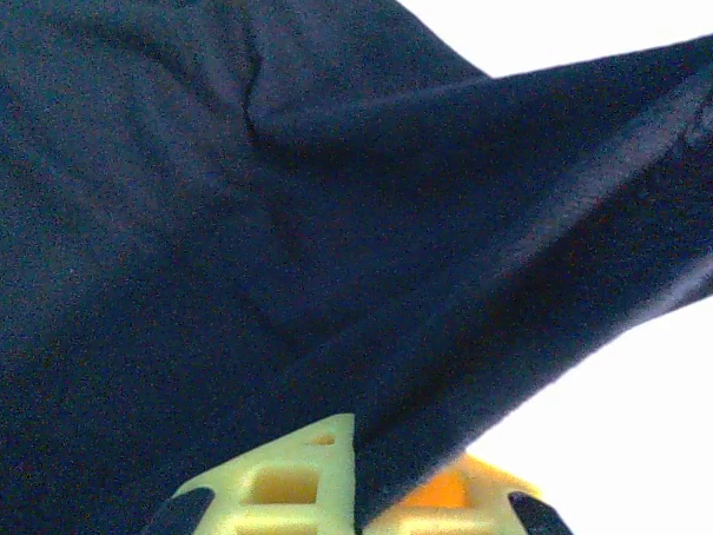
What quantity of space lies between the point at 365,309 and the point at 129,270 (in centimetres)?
9.4

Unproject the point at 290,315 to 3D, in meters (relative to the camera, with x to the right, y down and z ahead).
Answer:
(-0.026, 0.019, 0.178)

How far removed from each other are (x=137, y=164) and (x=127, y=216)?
0.97 inches

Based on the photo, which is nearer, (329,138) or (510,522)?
(510,522)

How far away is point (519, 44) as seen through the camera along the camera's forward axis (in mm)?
277

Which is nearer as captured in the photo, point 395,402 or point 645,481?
point 395,402

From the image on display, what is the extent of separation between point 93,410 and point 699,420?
26.4cm

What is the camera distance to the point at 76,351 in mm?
166

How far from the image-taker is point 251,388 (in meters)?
0.17

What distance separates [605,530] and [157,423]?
186 millimetres

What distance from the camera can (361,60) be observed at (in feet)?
0.77

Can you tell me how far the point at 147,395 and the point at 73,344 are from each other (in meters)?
0.03

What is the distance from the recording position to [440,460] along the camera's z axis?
0.217 feet

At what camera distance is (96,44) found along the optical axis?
0.682ft

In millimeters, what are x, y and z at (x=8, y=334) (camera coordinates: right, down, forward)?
(-126, 24, 163)

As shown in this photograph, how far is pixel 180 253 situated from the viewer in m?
0.19

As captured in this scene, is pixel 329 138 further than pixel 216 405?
Yes

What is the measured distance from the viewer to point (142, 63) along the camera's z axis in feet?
0.69

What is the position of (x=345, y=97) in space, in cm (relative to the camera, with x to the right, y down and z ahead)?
(-0.5, -8.3, 22.5)

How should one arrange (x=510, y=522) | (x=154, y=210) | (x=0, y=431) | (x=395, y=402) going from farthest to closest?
(x=154, y=210) > (x=0, y=431) > (x=395, y=402) > (x=510, y=522)

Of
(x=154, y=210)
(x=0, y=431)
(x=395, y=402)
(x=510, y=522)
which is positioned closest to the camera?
(x=510, y=522)

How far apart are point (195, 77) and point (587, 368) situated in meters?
0.23

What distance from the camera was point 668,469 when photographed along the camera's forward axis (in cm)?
20.5
